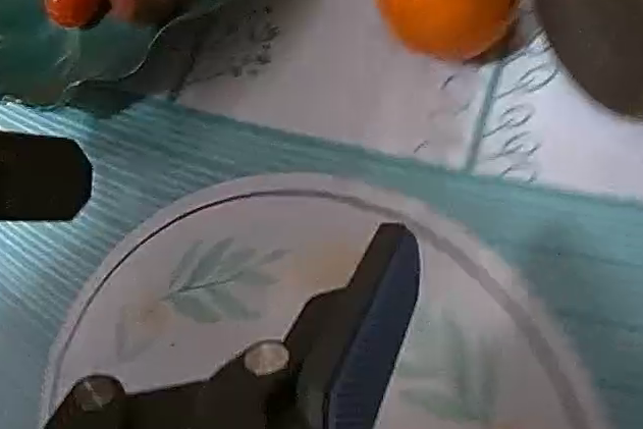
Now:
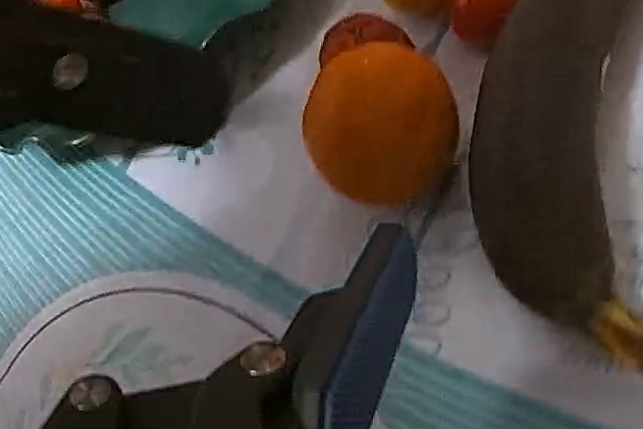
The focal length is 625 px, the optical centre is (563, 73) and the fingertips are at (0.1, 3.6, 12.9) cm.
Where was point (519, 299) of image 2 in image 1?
[605, 106]
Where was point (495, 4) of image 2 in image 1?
out of view
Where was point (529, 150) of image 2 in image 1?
out of view
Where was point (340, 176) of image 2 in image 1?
[422, 37]
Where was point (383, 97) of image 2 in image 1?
out of view
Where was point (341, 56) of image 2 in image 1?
out of view
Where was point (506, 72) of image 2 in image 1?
out of view
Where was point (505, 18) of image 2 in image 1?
out of view
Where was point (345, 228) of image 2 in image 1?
[422, 94]
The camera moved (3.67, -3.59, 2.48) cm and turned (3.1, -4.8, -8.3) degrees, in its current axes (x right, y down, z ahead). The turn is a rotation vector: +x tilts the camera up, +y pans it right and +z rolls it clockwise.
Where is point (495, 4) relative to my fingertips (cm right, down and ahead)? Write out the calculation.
Match in image 1: out of view, so can't triangulate
Estimated depth ≈ 20.2 cm
Right of the camera = (x - centre x) * depth / focal length = (495 - 563) * 20.2 / 625 = -2.2 cm
Down from the camera = (y - centre y) * depth / focal length = (4 - 73) * 20.2 / 625 = -2.2 cm
From the fingertips = (right, down, depth) - fingertips = (-2.2, -2.2, 20.2) - (0.1, 3.6, 12.9) = (-2.3, -5.8, 7.3) cm
Between the fingers? no
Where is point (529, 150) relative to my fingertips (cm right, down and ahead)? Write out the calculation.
Match in image 1: out of view, so can't triangulate
Estimated depth ≈ 15.9 cm
Right of the camera = (x - centre x) * depth / focal length = (529 - 563) * 15.9 / 625 = -0.9 cm
Down from the camera = (y - centre y) * depth / focal length = (150 - 73) * 15.9 / 625 = 2.0 cm
From the fingertips = (right, down, depth) - fingertips = (-0.9, 2.0, 15.9) - (0.1, 3.6, 12.9) = (-1.0, -1.6, 3.0) cm
Between the fingers? no
